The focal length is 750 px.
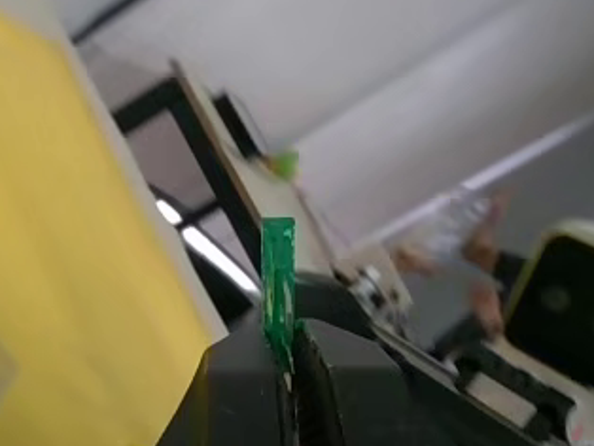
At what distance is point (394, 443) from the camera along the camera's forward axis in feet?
0.222

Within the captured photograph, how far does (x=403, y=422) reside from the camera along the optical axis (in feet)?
0.230

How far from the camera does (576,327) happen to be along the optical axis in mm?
247

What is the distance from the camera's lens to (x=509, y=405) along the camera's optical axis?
23.0 centimetres

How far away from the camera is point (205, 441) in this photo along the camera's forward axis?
66 mm

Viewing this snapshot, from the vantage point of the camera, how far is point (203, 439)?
6.7 centimetres

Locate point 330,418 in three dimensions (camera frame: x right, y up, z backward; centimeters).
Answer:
(0.3, -1.9, -7.3)

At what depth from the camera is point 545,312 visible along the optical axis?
9.94 inches

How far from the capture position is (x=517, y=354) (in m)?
0.251

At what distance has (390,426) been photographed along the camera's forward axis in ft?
0.228
